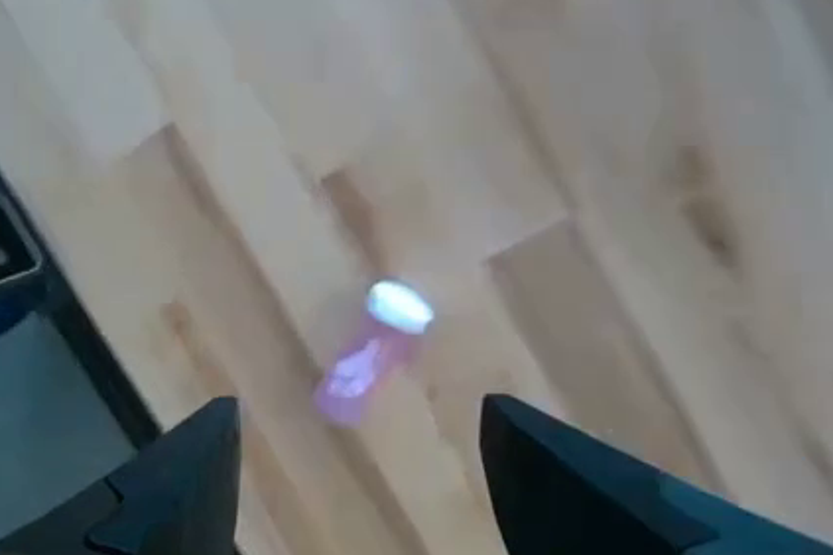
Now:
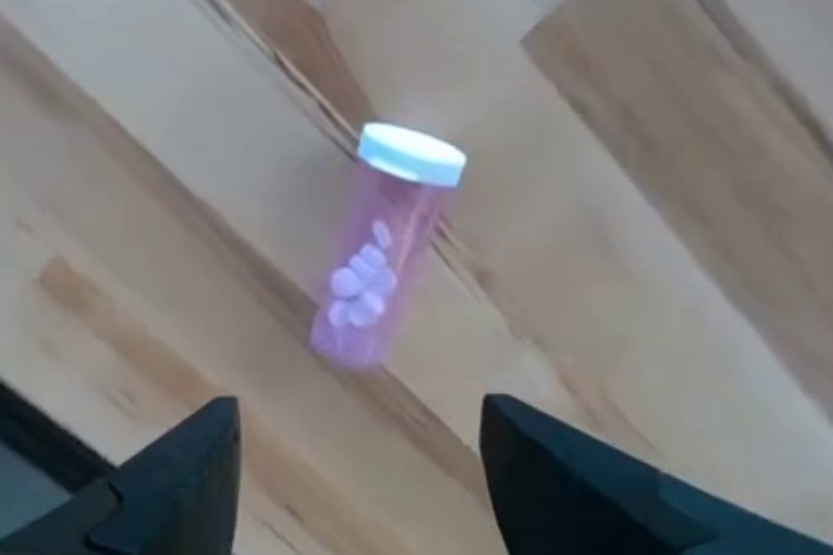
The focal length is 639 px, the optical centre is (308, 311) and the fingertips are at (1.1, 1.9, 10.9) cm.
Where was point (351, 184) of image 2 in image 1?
[364, 311]
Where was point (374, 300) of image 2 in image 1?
[359, 384]
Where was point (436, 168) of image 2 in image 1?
[410, 320]
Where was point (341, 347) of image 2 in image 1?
[331, 407]
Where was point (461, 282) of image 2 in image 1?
[416, 391]
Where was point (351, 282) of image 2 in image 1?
[348, 370]
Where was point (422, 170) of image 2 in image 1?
[401, 319]
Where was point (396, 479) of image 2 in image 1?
[344, 506]
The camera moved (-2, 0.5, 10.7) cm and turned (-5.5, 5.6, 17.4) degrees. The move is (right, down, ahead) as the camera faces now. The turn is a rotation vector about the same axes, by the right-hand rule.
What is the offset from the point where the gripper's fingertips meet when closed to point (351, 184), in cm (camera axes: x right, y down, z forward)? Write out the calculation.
Same point in image 1: (364, 311)
Lens distortion: small
Without the rotation = (364, 311) rotated by (5.5, -5.6, -17.4) degrees = (291, 243)
Shift in x = 291 - 351 = -60 px
Pixels from centre = 291 - 308 = -17 px
Depth = (focal length * move right - pixels from centre * move ahead) / shift = (639 * (-2) - (-17) * 10.7) / (-60) = (-1278 - (-181.9)) / (-60) = -1096.1 / (-60) = 18.3 cm
Right of the camera = (x - centre x) * depth / focal length = (351 - 308) * 18.3 / 639 = 1.2 cm
Down from the camera = (y - centre y) * depth / focal length = (184 - 311) * 18.3 / 639 = -3.6 cm
From the fingertips = (right, down, depth) - fingertips = (1.2, -3.6, 18.3) - (1.1, 1.9, 10.9) = (0.1, -5.5, 7.4) cm
Is that point where the fingertips would close? no
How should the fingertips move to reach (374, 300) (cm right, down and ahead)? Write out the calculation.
Same point in image 1: (359, 384)
Lens distortion: small
Without the rotation = (359, 384) rotated by (5.5, -5.6, -17.4) degrees = (307, 314)
Shift in x = 307 - 374 = -67 px
Pixels from centre = 307 - 308 = -1 px
Depth = (focal length * move right - pixels from centre * move ahead) / shift = (639 * (-2) - (-1) * 10.7) / (-67) = (-1278 - (-10.7)) / (-67) = -1267.3 / (-67) = 18.9 cm
Right of the camera = (x - centre x) * depth / focal length = (374 - 308) * 18.9 / 639 = 2.0 cm
Down from the camera = (y - centre y) * depth / focal length = (300 - 311) * 18.9 / 639 = -0.3 cm
From the fingertips = (right, down, depth) - fingertips = (2.0, -0.3, 18.9) - (1.1, 1.9, 10.9) = (0.9, -2.2, 8.0) cm
Is that point where the fingertips would close? no
